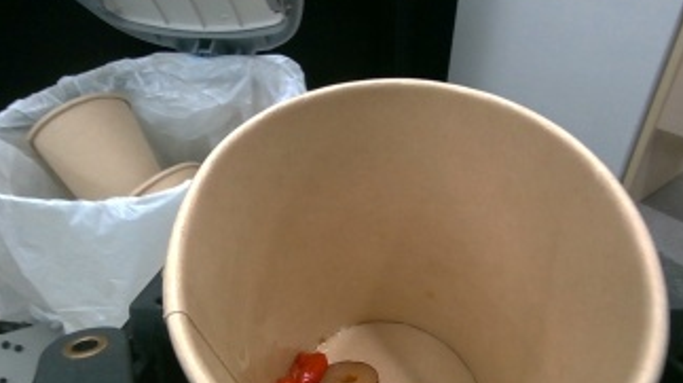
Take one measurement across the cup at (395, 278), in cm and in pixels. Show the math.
Real size ≈ 7.4 cm
Endpoints: (165, 278), (660, 278)
Size in the image = 660 - 165 = 495 px
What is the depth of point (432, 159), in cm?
10.9
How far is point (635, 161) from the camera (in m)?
1.39
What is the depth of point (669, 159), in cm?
152.6
